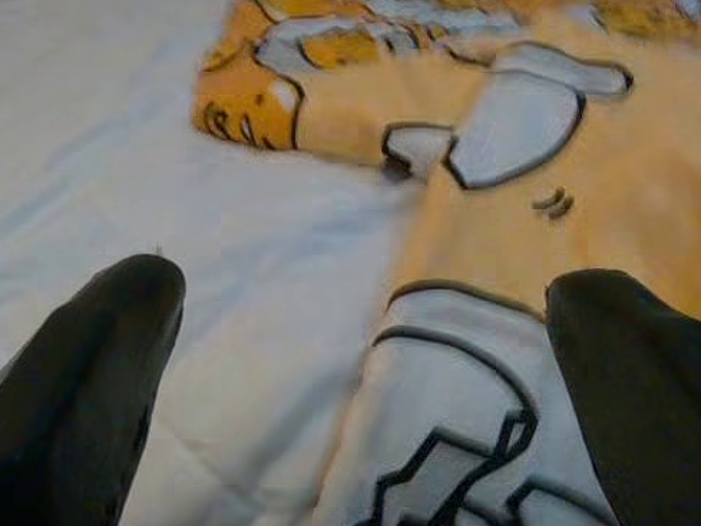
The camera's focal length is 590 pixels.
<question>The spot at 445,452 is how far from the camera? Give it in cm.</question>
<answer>about 26.5 cm</answer>
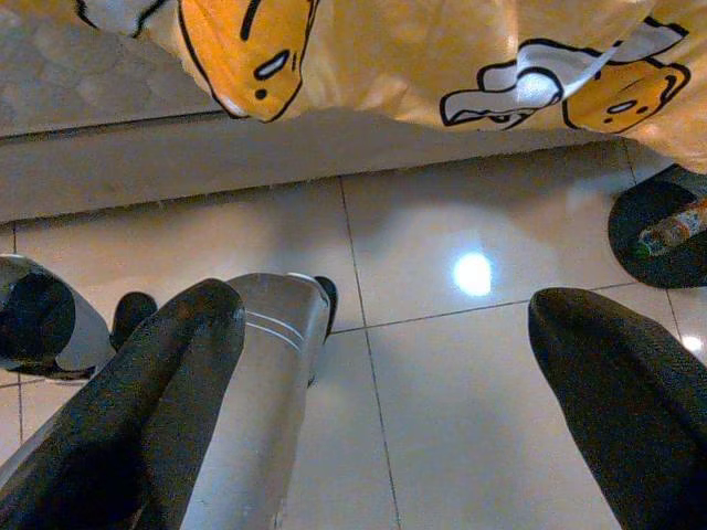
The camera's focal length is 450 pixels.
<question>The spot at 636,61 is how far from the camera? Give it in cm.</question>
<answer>about 47.8 cm</answer>
